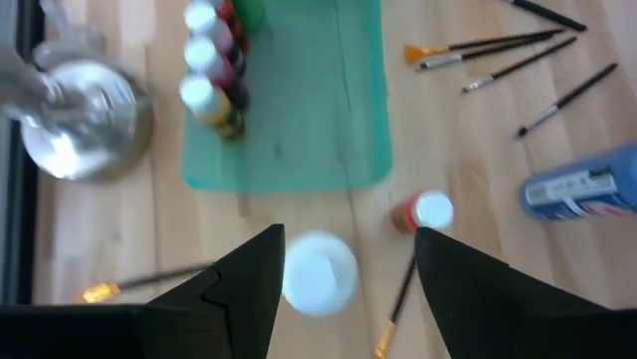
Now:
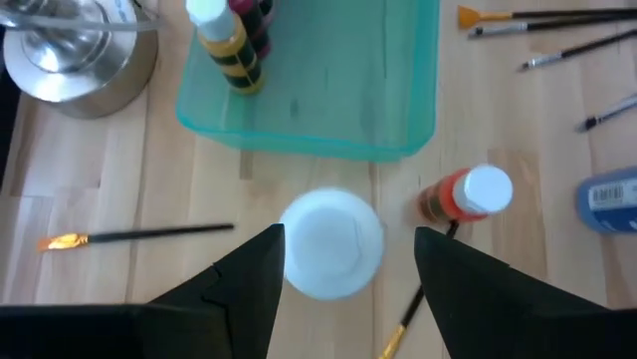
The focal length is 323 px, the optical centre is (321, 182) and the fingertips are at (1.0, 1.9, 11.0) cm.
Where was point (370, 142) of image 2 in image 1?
[345, 173]
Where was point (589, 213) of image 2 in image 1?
[529, 208]
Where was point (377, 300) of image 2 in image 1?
[368, 302]
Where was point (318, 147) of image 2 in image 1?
[302, 183]
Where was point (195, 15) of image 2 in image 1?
[188, 100]
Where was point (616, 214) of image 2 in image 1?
[546, 208]
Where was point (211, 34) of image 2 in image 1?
[203, 111]
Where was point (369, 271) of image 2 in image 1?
[349, 289]
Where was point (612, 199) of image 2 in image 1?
[541, 197]
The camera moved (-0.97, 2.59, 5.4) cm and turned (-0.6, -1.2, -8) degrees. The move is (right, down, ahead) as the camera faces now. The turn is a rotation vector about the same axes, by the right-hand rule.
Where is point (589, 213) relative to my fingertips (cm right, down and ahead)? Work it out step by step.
Same point in image 1: (529, 208)
Lens distortion: small
Without the rotation = (529, 208) rotated by (0.6, 1.2, 8) degrees = (533, 234)
Shift in x = 533 - 589 = -56 px
Pixels from centre = 533 - 321 = 212 px
Depth = (focal length * move right - pixels from centre * move ahead) / shift = (323 * (-0.97) - 212 * 5.4) / (-56) = (-313.31 - 1144.8) / (-56) = -1458.11 / (-56) = 26.0 cm
Right of the camera ≈ 21.9 cm
Down from the camera ≈ 2.5 cm
From the fingertips = (right, down, depth) - fingertips = (21.9, 2.5, 26.0) - (1.0, 1.9, 11.0) = (20.9, 0.6, 15.0) cm
Between the fingers? no
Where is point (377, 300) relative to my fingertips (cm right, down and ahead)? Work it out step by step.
Same point in image 1: (368, 302)
Lens distortion: small
Without the rotation = (368, 302) rotated by (0.6, 1.2, 8) degrees = (358, 304)
Shift in x = 358 - 377 = -19 px
Pixels from centre = 358 - 321 = 37 px
Depth = (focal length * move right - pixels from centre * move ahead) / shift = (323 * (-0.97) - 37 * 5.4) / (-19) = (-313.31 - 199.8) / (-19) = -513.11 / (-19) = 27.0 cm
Right of the camera = (x - centre x) * depth / focal length = (377 - 321) * 27.0 / 323 = 4.7 cm
Down from the camera = (y - centre y) * depth / focal length = (300 - 182) * 27.0 / 323 = 9.9 cm
From the fingertips = (right, down, depth) - fingertips = (4.7, 9.9, 27.0) - (1.0, 1.9, 11.0) = (3.7, 8.0, 16.0) cm
Between the fingers? no
